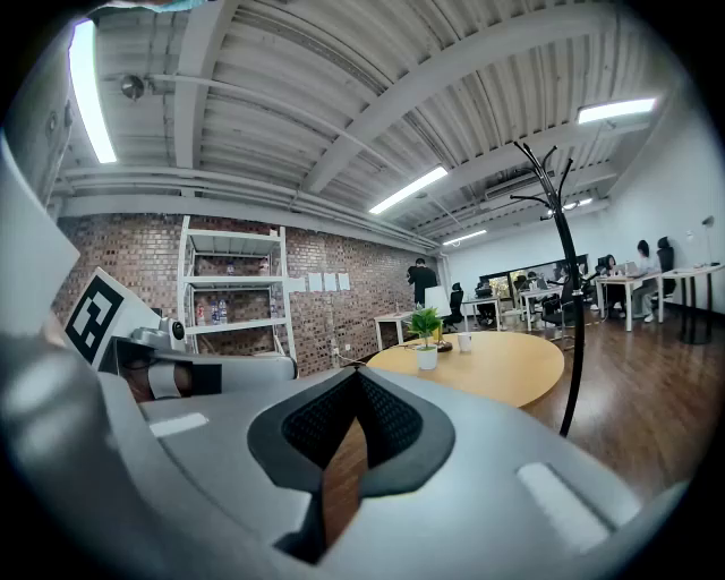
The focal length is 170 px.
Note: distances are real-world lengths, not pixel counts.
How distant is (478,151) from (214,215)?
13.041 feet

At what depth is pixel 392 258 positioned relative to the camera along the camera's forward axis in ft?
13.841

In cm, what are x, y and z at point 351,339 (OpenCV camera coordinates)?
(-11.8, 96.4, 299.7)

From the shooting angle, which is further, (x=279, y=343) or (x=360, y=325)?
(x=360, y=325)

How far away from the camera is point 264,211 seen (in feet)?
7.657

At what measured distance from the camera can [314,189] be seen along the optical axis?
2233 millimetres

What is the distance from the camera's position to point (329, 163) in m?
1.837

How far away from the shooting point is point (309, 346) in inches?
98.24

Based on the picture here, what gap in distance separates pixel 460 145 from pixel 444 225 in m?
2.376

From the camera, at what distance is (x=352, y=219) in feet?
9.807

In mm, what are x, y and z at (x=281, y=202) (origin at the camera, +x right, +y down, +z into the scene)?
(-1120, -1219, 2244)

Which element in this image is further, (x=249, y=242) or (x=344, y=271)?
(x=344, y=271)

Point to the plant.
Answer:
(425,333)

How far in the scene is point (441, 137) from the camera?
1.750 m

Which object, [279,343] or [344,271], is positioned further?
[344,271]

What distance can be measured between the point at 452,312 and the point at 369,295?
1.860m

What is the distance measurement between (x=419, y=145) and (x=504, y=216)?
13.352 feet

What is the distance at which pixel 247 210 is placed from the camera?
7.091ft

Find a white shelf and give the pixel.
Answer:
(233, 280)
